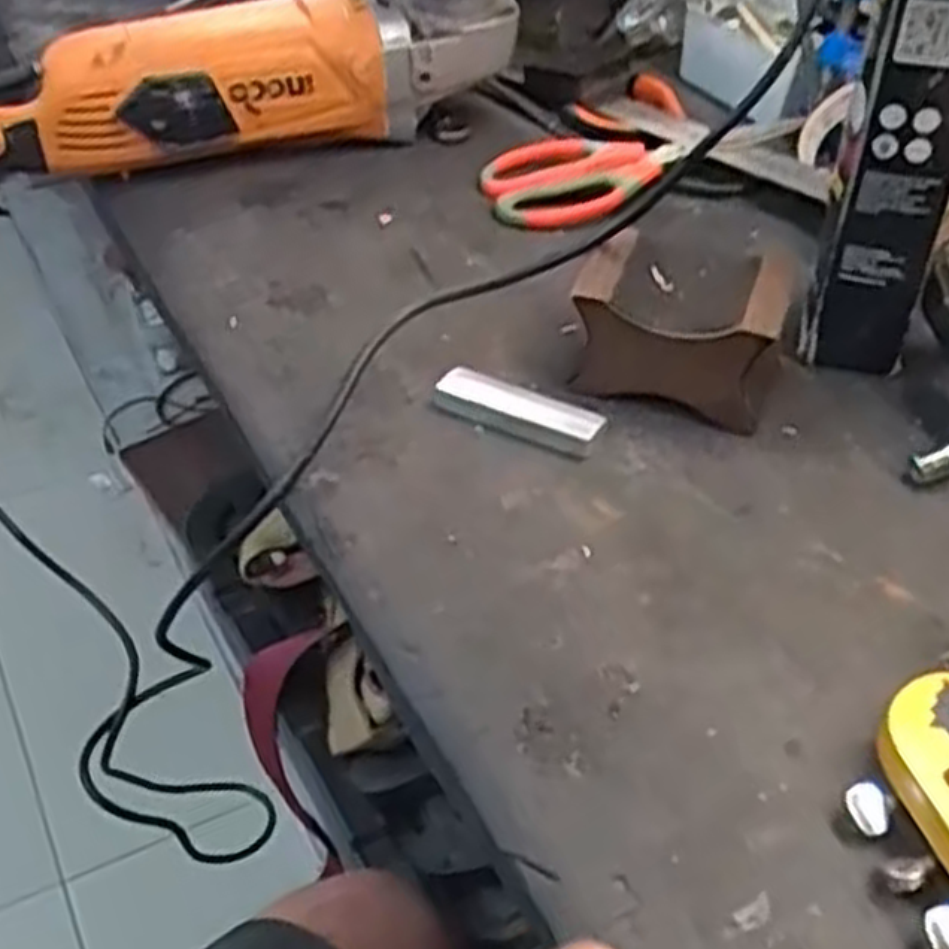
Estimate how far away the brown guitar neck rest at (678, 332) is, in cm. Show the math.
Endpoints: (570, 299), (783, 339)
Real size ~ 10.4 cm
Size in the image = sqrt((783 - 570)**2 + (339 - 299)**2) = 217 px
Focal length ~ 1130 px
Distance = focal length * real size / size in the image = 1130 * 10.4 / 217 = 54.2 cm
